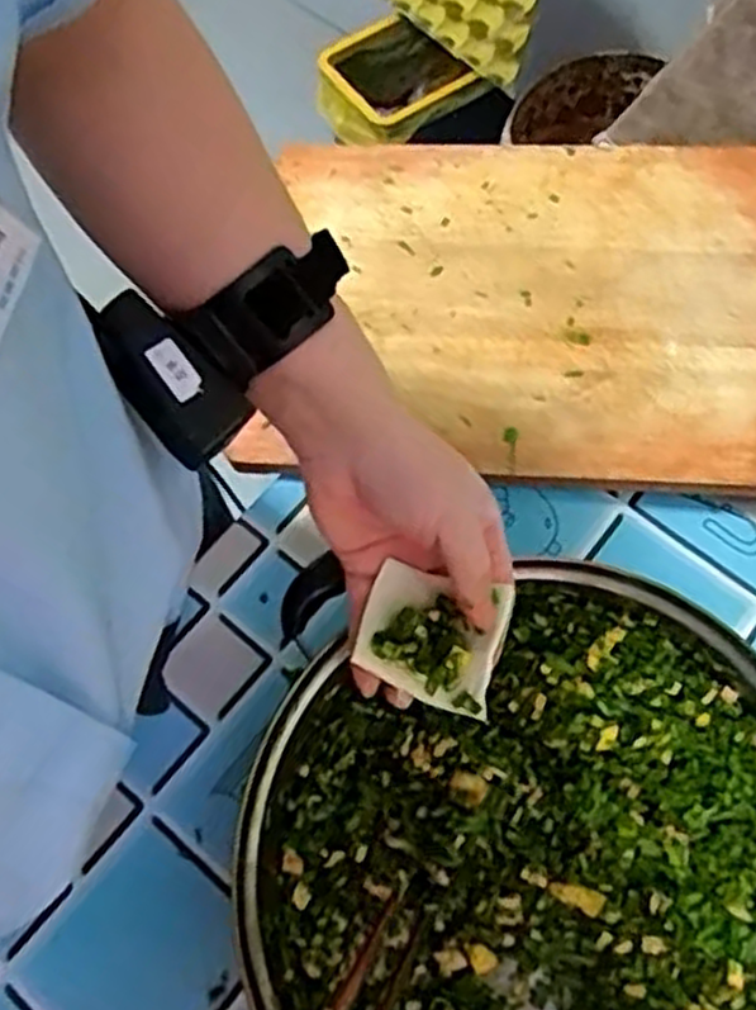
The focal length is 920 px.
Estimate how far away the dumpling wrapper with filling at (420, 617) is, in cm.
41.0
